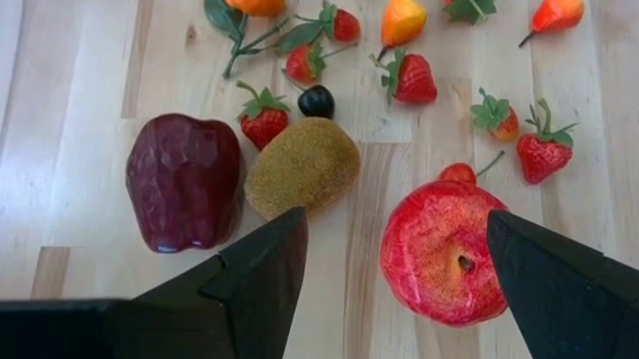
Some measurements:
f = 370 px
### Hey, the gripper's getting a bit close to the big red apple seen at <440, 250> — which way should it scoot sideways to line up?
right

### I'm trying to figure out which is farther from the gripper's fingertips, the brown kiwi seen at <301, 167> or the dark red fruit seen at <182, 178>. Which is it?
dark red fruit

### If the robot picked up the dark red fruit seen at <182, 178>, would it need to carry it left or right to reach the strawberries seen at <410, 78>?
right

### As seen in this image, should the gripper go up or down to move away from the strawberries seen at <410, 78>?
down

